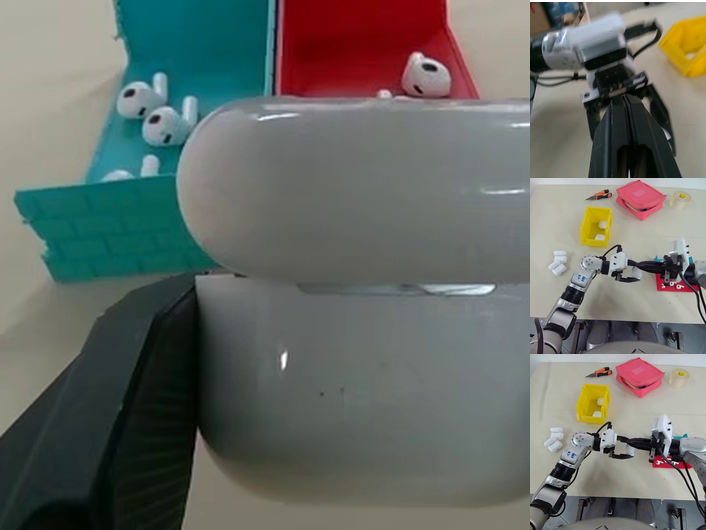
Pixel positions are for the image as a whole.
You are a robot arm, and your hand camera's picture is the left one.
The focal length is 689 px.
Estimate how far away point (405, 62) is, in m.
0.327
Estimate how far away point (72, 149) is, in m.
0.307
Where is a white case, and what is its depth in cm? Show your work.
Pixel: (396, 306)
Endpoints: (389, 504), (390, 290)
Apparent size = sqrt((390 - 389)**2 + (504 - 290)**2) = 214 px
Real size ~ 2.5 cm
Depth = focal length * real size / apparent size = 689 * 2.5 / 214 = 8.0 cm
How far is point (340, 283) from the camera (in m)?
0.082
